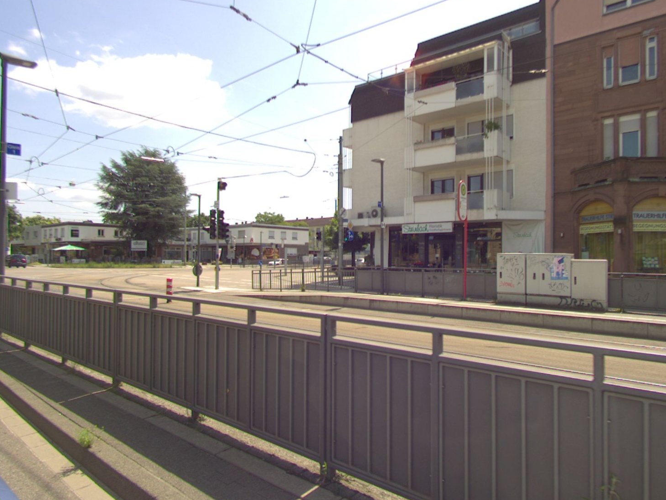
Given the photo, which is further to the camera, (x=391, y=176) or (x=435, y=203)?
(x=391, y=176)

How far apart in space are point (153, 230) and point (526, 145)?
67465 millimetres

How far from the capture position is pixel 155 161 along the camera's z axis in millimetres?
71488

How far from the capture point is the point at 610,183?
18730 mm

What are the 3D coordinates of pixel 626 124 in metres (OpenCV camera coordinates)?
(13.03, -5.40, 19.92)

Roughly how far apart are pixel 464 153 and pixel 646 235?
8.82 metres

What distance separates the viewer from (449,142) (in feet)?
75.7

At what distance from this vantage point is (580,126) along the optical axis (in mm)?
20655

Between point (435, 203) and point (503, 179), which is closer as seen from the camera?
point (503, 179)

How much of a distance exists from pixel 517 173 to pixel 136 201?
62.1 m

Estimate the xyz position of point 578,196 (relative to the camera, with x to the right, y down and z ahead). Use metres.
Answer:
(11.17, -2.34, 20.44)

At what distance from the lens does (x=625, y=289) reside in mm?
11234

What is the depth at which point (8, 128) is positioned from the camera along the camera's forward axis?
316 inches

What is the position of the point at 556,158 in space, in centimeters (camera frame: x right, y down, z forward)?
(1061, -420, 2133)

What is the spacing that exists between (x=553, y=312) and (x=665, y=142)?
43.7ft

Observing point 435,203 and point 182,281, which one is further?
point 435,203

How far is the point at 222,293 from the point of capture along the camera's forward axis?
574 inches

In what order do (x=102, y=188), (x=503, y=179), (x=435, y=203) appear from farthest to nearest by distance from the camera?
(x=102, y=188) → (x=435, y=203) → (x=503, y=179)

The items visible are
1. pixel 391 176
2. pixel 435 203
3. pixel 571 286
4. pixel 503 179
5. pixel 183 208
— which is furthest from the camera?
pixel 183 208

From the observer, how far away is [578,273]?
1158cm

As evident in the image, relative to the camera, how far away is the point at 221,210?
70.6ft

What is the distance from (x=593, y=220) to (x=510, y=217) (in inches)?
152

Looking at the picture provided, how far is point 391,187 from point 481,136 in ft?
22.3
